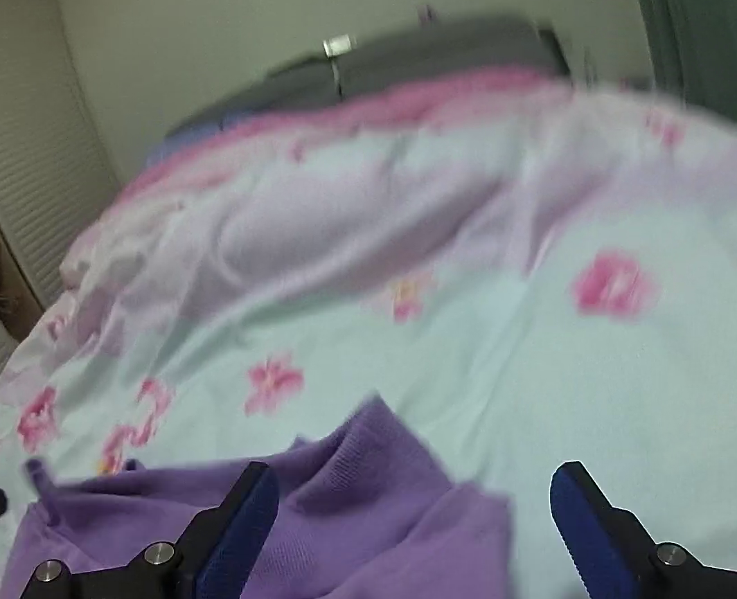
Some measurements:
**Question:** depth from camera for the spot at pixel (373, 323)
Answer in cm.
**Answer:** around 31.3 cm

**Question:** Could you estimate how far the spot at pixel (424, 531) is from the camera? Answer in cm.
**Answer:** around 16.4 cm

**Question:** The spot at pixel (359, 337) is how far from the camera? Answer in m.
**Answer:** around 0.305 m

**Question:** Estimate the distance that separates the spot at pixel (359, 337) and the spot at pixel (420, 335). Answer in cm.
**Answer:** around 4.3 cm

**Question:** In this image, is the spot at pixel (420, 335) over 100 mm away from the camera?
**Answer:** yes

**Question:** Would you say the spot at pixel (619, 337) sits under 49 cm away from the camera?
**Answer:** yes

